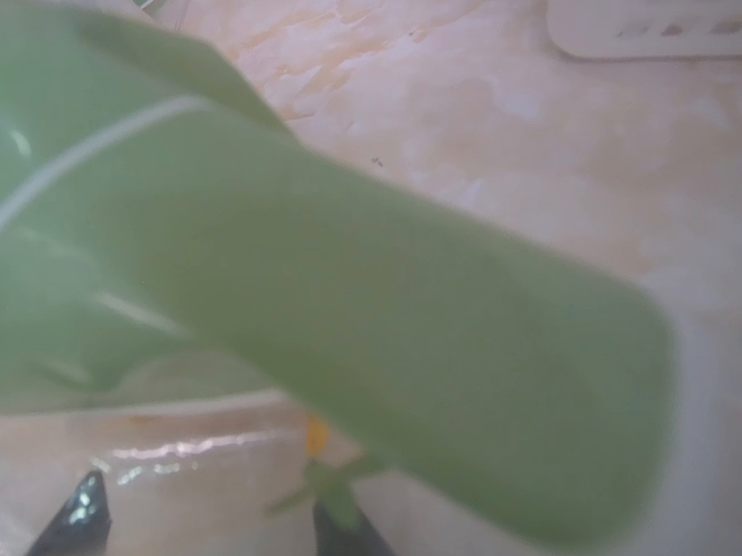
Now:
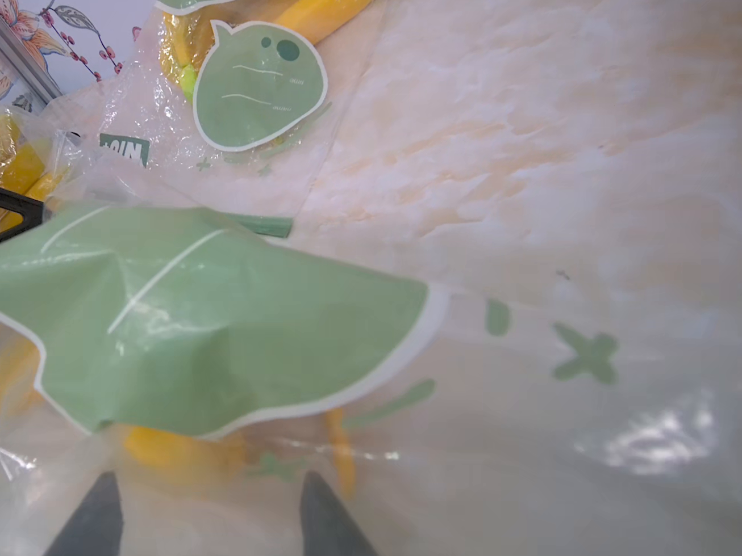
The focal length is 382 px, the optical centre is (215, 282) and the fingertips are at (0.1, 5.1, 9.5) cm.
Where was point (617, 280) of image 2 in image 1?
[417, 161]
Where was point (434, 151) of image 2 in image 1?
[274, 44]
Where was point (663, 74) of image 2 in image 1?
out of view
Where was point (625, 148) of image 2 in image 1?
[429, 34]
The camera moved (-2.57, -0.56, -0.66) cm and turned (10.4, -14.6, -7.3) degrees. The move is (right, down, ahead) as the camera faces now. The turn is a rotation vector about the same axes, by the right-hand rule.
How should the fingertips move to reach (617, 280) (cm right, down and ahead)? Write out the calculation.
Same point in image 1: (417, 161)
Lens distortion: small
With the camera's turn undone = (417, 161) rotated by (-10.4, 14.6, 7.3) degrees = (565, 255)
Parallax in x = 565 - 617 = -52 px
Pixels from centre = 565 - 215 = 350 px
Depth = (focal length * move right - pixels from centre * move ahead) / parallax = (382 * (-2.57) - 350 * (-0.66)) / (-52) = (-981.74 - (-231)) / (-52) = -750.74 / (-52) = 14.4 cm
Right of the camera = (x - centre x) * depth / focal length = (617 - 215) * 14.4 / 382 = 15.2 cm
Down from the camera = (y - centre y) * depth / focal length = (280 - 282) * 14.4 / 382 = -0.1 cm
Offset = (right, down, depth) - fingertips = (15.2, -0.1, 14.4) - (0.1, 5.1, 9.5) = (15.1, -5.2, 4.9) cm
Between the fingers? no
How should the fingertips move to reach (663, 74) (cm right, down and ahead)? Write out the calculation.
Same point in image 1: out of view, so can't triangulate
Depth: about 17.2 cm
Right of the camera: about 20.3 cm
Down from the camera: about -8.7 cm
Offset = (right, down, depth) - fingertips = (20.3, -8.7, 17.2) - (0.1, 5.1, 9.5) = (20.2, -13.8, 7.7) cm
Between the fingers? no
